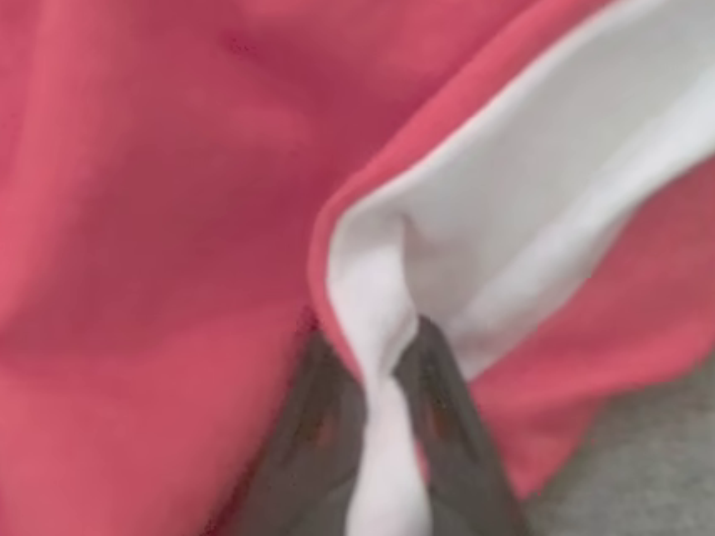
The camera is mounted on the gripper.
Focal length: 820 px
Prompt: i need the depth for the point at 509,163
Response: 91 mm

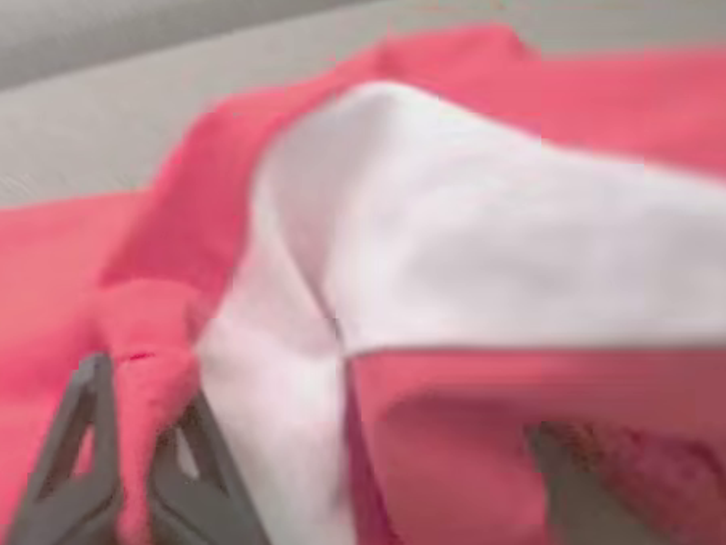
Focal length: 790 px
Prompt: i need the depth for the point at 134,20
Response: 533 mm

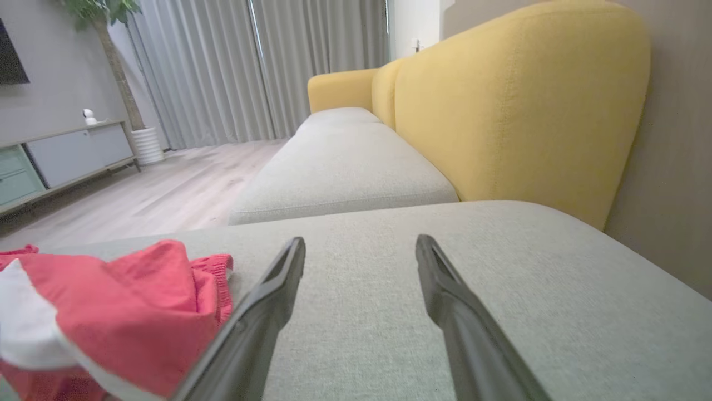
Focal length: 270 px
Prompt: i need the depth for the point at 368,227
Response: 393 mm

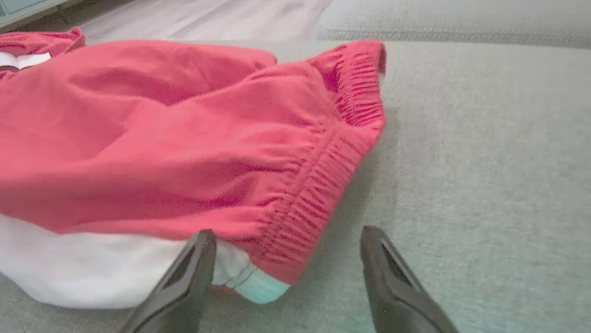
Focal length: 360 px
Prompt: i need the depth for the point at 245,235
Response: 111 mm

